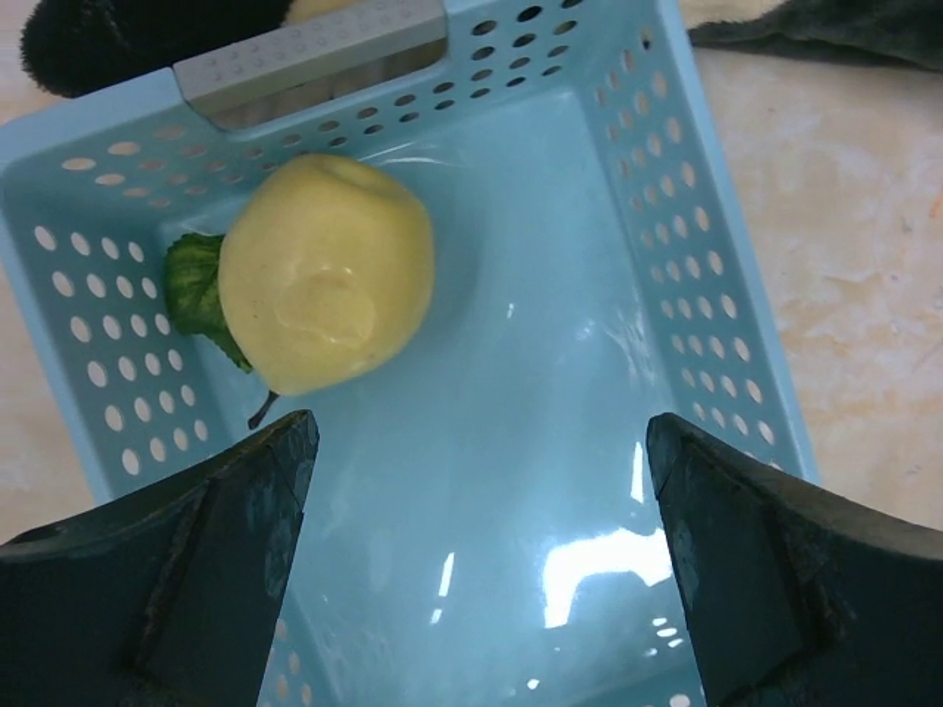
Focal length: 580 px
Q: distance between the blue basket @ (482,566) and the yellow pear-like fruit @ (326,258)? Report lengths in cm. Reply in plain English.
Somewhere around 15.6 cm.

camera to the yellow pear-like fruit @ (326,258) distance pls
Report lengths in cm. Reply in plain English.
It's 17.8 cm away.

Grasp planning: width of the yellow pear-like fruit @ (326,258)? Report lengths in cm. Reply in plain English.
The yellow pear-like fruit @ (326,258): about 7.6 cm.

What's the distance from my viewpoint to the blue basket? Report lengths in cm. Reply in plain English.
About 25.7 cm from the camera.

